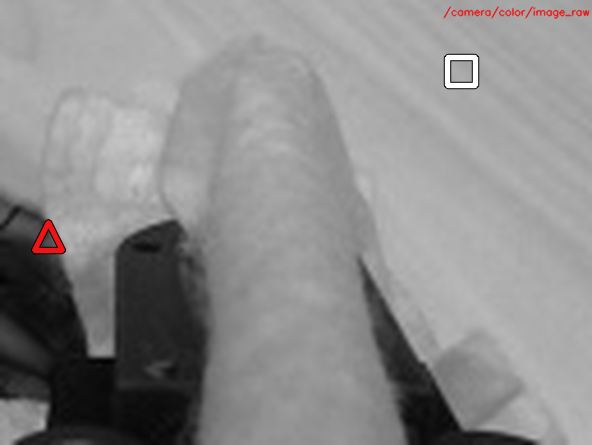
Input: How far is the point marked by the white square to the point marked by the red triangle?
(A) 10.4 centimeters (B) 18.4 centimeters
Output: (A)
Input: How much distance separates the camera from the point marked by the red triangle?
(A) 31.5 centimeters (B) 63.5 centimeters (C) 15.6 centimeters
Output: (C)
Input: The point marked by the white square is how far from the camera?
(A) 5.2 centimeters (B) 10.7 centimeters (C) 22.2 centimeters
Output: (C)
